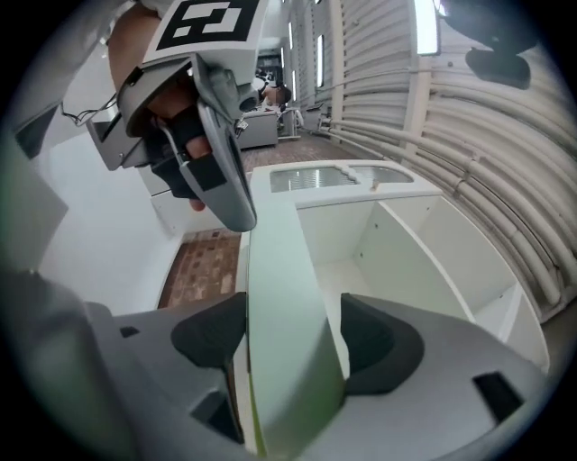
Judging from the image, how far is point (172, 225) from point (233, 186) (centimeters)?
74.6 centimeters
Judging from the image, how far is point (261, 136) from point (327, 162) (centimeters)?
217.2 centimeters
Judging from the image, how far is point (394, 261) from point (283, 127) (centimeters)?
338.2 centimeters
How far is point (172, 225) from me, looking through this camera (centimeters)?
57.5 centimeters
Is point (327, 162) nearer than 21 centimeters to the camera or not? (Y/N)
N
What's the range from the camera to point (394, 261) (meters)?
0.268 meters
